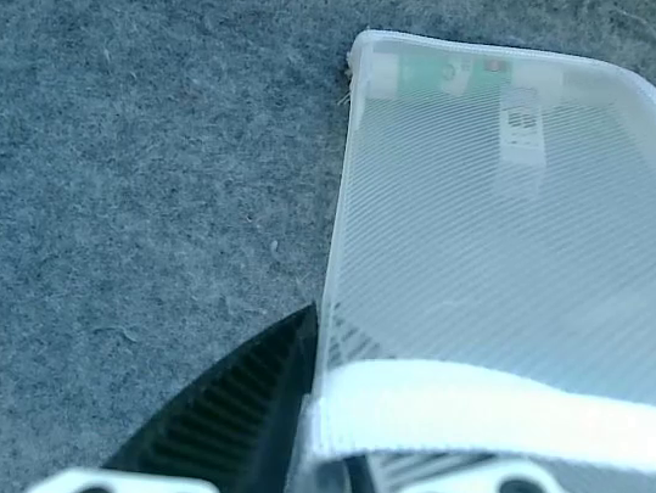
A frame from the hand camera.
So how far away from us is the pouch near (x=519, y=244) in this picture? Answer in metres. 0.24 m.
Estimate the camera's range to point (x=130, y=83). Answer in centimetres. 26 cm.
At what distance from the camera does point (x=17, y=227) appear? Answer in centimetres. 26 cm.
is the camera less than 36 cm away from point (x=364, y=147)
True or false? True.
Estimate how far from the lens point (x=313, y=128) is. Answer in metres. 0.26 m.
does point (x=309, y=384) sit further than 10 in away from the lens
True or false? False.
